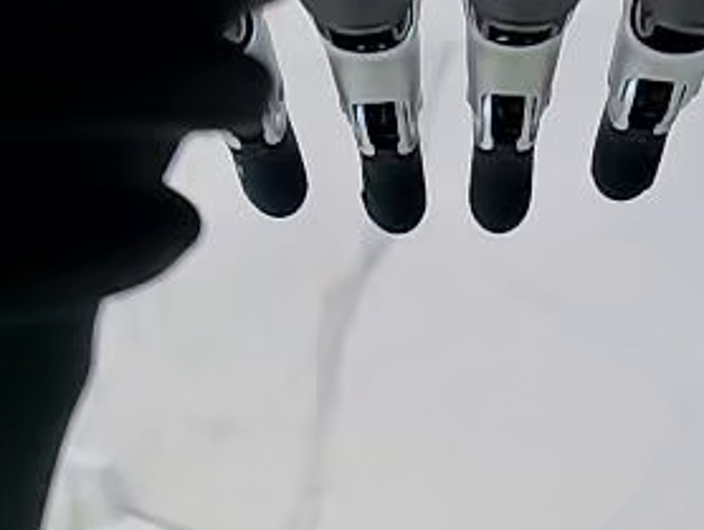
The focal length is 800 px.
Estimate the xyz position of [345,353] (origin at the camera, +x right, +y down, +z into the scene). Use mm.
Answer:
(-7, 97, 862)

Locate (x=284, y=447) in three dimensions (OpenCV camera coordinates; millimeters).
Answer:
(-82, 222, 962)

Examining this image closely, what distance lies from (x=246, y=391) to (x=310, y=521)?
177 mm

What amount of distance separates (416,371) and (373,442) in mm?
117

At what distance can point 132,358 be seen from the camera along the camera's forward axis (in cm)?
110.2

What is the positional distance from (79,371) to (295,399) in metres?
0.882

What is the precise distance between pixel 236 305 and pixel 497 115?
32.40 inches

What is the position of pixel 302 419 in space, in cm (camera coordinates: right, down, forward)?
(-5.8, 18.2, 93.3)

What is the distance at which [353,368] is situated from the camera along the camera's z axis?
86.0 centimetres

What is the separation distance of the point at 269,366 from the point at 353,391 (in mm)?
122

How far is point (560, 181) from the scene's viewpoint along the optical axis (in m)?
0.654

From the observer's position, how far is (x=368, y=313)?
0.825 meters

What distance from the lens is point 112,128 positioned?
5.1 cm

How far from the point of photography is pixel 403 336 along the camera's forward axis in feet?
2.626

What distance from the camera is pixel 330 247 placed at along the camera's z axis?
836 mm

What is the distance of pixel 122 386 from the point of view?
113.1 cm

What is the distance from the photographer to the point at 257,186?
8.35 inches
